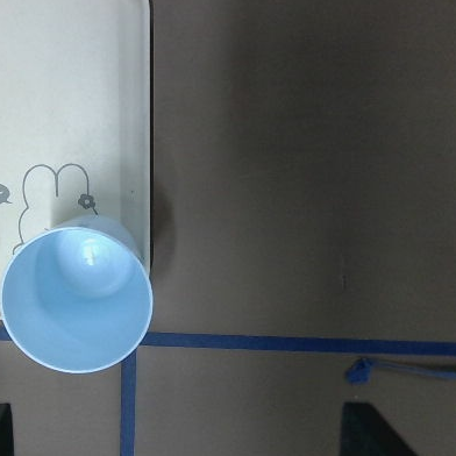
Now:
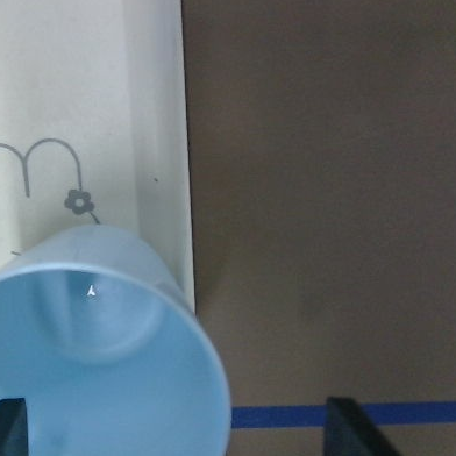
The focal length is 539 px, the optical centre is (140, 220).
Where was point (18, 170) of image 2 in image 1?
[52, 180]
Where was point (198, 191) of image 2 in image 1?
[156, 199]
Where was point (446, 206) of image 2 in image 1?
[302, 217]
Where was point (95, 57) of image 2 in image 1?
[101, 119]
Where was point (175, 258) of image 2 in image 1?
[140, 238]
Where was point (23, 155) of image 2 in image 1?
[56, 172]
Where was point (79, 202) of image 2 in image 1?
[86, 201]
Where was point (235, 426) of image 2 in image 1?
[173, 345]
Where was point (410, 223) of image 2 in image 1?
[281, 226]
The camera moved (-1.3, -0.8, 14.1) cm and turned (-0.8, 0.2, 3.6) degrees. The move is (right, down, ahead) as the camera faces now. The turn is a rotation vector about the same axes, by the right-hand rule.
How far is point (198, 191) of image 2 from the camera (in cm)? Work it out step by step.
Match in image 1: (156, 199)
Lens distortion: small
Corrected for the turn = (156, 199) rotated by (0.8, -0.2, -3.6) degrees = (153, 191)
Disparity in x = 153 - 198 = -45 px
Pixels from centre = 153 - 140 = 13 px
Depth = (focal length * move right - pixels from centre * move ahead) / disparity = (539 * (-1.3) - 13 * 14.1) / (-45) = (-700.7 - 183.3) / (-45) = -884 / (-45) = 19.6 cm
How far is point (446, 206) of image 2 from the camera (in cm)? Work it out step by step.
Match in image 1: (302, 217)
Lens distortion: small
Corrected for the turn = (302, 217) rotated by (0.8, -0.2, -3.6) degrees = (299, 199)
Disparity in x = 299 - 446 = -147 px
Pixels from centre = 299 - 140 = 159 px
Depth = (focal length * move right - pixels from centre * move ahead) / disparity = (539 * (-1.3) - 159 * 14.1) / (-147) = (-700.7 - 2241.9) / (-147) = -2942.6 / (-147) = 20.0 cm
